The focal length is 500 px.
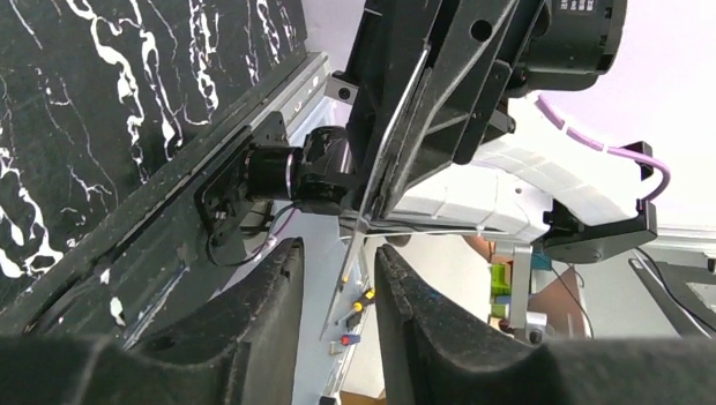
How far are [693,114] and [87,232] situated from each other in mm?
734

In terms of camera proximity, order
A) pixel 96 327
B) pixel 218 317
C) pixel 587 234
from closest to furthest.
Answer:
pixel 218 317 < pixel 96 327 < pixel 587 234

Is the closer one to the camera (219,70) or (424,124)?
(424,124)

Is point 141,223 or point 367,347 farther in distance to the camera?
point 367,347

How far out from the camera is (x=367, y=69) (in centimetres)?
21.9

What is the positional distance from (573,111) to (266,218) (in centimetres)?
45.3

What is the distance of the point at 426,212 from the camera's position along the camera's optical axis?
527mm

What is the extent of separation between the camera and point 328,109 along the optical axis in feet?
2.69

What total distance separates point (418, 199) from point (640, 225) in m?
0.20

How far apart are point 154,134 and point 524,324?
0.78 metres

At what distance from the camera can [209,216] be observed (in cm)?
50.3

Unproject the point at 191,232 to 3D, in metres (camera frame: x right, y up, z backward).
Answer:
(-0.164, -0.029, -0.485)

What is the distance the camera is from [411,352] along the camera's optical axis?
7.3 cm

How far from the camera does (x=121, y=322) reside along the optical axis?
1.326ft

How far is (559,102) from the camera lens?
2.311 ft

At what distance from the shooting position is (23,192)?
1.021 ft

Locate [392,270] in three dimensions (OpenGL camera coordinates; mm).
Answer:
(8, -16, -115)

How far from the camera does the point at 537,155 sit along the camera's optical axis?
390mm

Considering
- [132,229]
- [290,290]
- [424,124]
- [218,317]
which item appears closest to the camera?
[218,317]

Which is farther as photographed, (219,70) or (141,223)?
(219,70)

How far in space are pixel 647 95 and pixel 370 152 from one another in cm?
64.1

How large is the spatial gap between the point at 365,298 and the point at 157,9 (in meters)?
0.73

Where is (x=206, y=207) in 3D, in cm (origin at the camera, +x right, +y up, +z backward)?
(-15.2, -0.5, -49.6)
